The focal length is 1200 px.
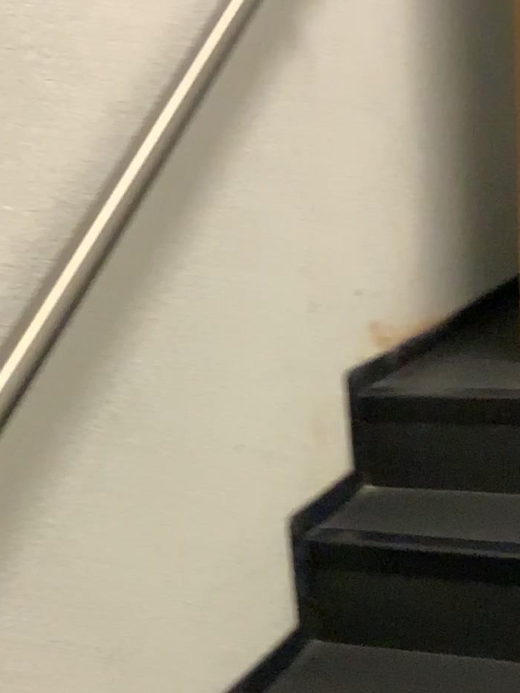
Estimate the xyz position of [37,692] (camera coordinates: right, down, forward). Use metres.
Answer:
(-0.23, 0.36, 1.23)

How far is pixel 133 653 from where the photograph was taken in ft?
4.67

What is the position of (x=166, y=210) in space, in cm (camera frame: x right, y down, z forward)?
(-12, -17, 156)

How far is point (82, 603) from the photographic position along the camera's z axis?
1.31 m

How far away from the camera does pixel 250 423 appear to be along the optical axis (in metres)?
1.73

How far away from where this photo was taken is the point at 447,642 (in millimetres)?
1753

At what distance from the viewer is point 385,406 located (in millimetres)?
1998

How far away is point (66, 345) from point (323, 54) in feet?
2.59

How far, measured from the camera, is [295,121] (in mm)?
1853

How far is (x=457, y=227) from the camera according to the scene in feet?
7.76

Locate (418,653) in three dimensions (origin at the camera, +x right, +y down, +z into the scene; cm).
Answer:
(24, 46, 176)

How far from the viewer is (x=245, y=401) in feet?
5.60

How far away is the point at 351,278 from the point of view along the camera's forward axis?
204cm
